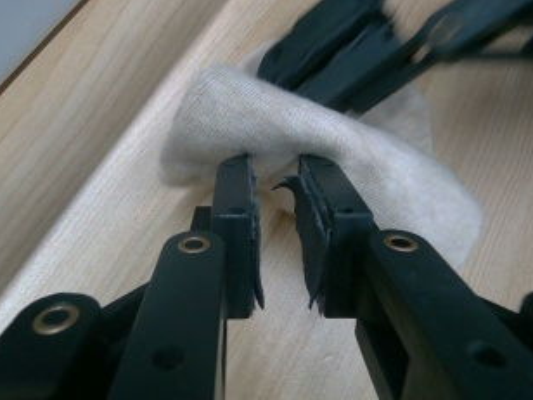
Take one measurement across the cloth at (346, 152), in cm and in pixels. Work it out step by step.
True size ≈ 7.0 cm
Edges: (180, 104), (463, 187)
Size in pixels = sqrt((463 - 180)^2 + (187 - 104)^2) = 295 px
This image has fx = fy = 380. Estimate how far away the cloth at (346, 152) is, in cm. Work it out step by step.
Depth = focal length * true size / size in pixels = 380 * 7.0 / 295 = 9.0 cm
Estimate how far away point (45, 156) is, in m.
0.131
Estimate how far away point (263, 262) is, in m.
0.133
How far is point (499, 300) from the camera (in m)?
0.143
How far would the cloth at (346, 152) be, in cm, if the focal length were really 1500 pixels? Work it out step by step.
Depth = focal length * true size / size in pixels = 1500 * 7.0 / 295 = 35.6 cm
